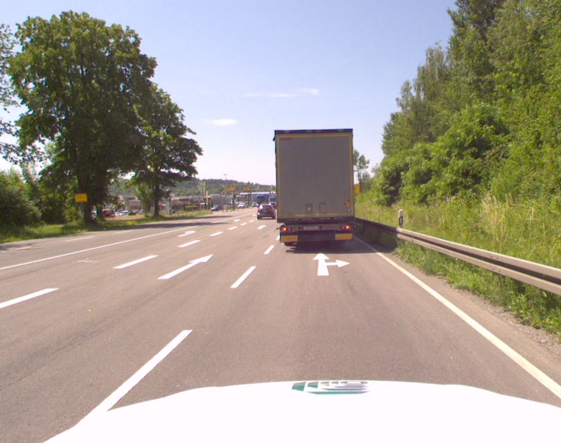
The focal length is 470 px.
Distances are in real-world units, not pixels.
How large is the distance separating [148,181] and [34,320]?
178 feet

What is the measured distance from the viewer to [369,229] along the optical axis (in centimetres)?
2147

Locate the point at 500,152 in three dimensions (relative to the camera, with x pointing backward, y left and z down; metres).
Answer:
(-20.08, -9.98, -3.05)

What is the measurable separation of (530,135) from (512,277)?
13933 millimetres

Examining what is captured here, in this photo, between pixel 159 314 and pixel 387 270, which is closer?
pixel 159 314

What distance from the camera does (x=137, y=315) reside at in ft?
23.0

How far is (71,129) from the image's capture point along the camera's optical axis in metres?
38.3

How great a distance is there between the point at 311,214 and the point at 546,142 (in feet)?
30.8

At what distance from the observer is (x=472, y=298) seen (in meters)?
7.15

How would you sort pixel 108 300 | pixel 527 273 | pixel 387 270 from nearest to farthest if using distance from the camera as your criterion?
pixel 527 273
pixel 108 300
pixel 387 270

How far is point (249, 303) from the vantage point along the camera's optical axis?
7.54 metres

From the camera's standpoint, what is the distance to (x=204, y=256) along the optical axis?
15308 millimetres

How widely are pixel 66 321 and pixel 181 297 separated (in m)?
1.84

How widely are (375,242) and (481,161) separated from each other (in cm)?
645

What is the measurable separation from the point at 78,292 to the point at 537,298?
7804 mm

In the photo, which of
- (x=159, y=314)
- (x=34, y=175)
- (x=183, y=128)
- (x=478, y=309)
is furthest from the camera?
(x=183, y=128)

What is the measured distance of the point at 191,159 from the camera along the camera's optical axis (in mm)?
61991

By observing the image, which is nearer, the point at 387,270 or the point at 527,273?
the point at 527,273

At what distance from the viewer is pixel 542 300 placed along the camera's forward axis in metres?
5.61

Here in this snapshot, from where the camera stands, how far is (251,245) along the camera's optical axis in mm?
18156

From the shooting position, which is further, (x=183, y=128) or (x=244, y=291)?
(x=183, y=128)

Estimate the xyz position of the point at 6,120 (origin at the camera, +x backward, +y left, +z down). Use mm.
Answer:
(-33678, 18437, -6840)

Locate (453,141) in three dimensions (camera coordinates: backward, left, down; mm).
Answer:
(-23060, -8923, -4046)
